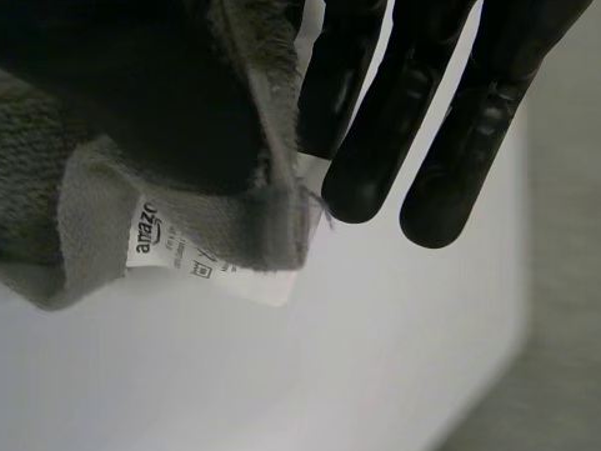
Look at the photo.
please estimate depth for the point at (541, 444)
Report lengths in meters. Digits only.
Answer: 0.677
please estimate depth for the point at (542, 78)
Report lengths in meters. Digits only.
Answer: 0.586
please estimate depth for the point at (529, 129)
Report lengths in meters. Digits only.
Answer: 0.606
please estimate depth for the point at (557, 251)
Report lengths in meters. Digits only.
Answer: 0.615
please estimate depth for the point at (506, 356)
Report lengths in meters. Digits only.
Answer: 0.617
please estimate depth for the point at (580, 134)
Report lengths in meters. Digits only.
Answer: 0.574
